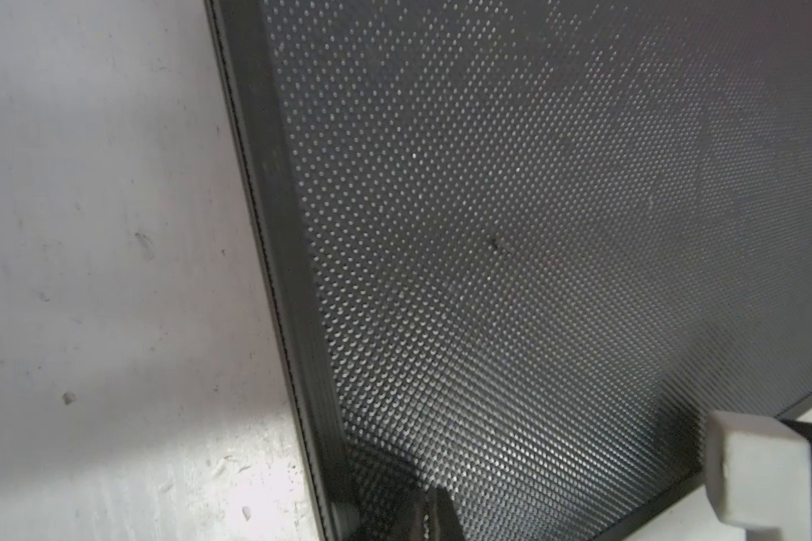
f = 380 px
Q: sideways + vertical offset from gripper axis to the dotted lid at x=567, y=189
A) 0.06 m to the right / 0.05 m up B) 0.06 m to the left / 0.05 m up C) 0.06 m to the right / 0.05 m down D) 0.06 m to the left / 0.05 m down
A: A)
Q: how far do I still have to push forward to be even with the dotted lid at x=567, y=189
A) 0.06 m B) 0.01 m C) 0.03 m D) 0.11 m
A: A)
